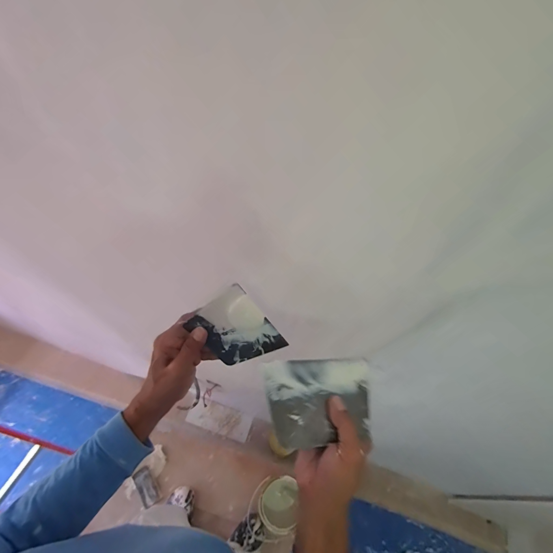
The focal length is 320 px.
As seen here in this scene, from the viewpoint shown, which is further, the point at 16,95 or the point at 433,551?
the point at 433,551

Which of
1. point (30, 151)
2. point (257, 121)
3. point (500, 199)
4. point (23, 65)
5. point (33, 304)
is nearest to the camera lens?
point (500, 199)

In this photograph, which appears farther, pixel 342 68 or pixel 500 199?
pixel 342 68

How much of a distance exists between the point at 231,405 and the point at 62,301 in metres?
1.23

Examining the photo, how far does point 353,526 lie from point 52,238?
2.30 meters

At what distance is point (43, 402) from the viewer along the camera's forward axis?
2153 mm

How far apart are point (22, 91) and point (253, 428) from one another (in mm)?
2039

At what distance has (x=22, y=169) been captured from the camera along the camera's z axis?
1.30m

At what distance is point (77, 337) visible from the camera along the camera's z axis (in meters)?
1.99

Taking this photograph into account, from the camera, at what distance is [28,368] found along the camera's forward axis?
86.48 inches

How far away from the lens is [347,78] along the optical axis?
1.495 ft

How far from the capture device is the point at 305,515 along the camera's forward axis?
0.34m

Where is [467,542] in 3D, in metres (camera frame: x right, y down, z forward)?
(1.120, 1.560, 1.859)

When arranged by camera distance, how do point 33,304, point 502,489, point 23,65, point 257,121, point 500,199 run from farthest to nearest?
point 33,304 > point 502,489 > point 23,65 > point 257,121 > point 500,199

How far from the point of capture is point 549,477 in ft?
4.20

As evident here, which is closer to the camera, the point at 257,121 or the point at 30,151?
the point at 257,121

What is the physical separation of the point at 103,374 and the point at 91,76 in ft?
5.85

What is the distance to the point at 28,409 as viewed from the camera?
2125 mm

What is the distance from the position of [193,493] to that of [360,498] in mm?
1162

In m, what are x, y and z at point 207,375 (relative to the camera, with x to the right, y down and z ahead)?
(-0.351, 0.501, 1.607)

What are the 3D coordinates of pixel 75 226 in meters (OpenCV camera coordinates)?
(-1.043, -0.258, 1.648)

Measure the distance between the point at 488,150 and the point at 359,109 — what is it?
0.19 meters

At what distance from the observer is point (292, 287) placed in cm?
72.6
